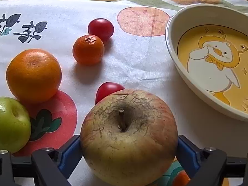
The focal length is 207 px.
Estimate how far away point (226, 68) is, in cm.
23.9
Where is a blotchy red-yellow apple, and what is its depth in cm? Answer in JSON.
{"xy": [129, 137], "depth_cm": 11.2}
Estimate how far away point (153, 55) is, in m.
0.252
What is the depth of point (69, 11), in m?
0.308
